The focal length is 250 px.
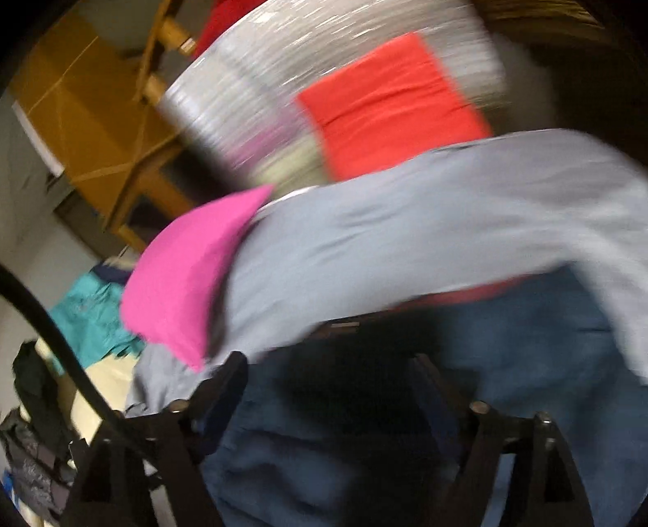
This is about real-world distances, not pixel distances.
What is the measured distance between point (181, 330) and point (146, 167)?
0.588m

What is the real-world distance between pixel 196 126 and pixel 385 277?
31.82 inches

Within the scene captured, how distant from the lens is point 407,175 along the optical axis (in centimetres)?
42.3

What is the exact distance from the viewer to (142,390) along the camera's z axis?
46.5 cm

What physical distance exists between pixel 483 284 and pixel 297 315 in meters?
0.253

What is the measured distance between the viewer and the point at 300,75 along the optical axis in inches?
22.73

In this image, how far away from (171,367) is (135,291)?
0.196 m

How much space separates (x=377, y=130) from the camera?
51.4 centimetres

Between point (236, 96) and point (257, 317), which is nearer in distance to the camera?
point (257, 317)

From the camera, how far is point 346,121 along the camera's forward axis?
550 mm

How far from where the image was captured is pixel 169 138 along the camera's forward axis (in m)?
0.698

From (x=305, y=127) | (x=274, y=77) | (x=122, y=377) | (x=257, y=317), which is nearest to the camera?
(x=257, y=317)

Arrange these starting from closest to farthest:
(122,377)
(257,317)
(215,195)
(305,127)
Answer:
(257,317), (122,377), (305,127), (215,195)

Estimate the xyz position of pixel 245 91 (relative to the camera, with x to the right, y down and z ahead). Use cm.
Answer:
(-23.9, -53.2, 61.6)

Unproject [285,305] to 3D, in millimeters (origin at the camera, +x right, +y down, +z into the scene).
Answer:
(-61, 66, 392)

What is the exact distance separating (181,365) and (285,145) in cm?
70.8

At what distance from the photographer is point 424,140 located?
472mm

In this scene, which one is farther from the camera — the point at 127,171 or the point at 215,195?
the point at 215,195

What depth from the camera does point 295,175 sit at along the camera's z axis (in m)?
0.845

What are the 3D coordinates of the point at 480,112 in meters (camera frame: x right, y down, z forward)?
(0.460, -0.465, 0.550)

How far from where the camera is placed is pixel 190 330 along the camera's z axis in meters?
0.389

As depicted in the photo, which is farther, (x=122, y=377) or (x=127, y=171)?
(x=127, y=171)

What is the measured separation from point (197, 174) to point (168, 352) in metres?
0.627
